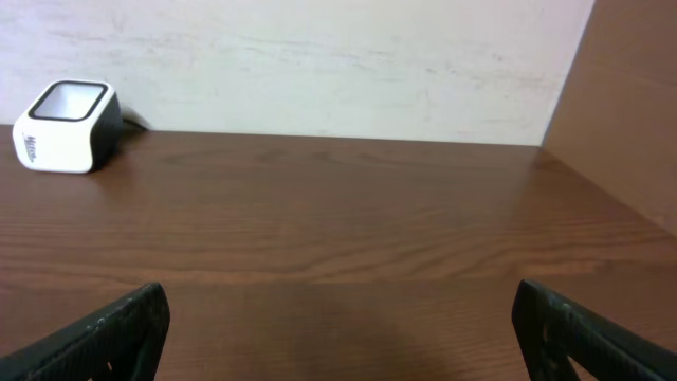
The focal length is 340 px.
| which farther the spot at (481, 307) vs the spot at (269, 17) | the spot at (269, 17) |
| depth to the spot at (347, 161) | 21.5 inches |
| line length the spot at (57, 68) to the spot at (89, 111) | 5.4 inches |
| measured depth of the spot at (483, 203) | 18.7 inches |
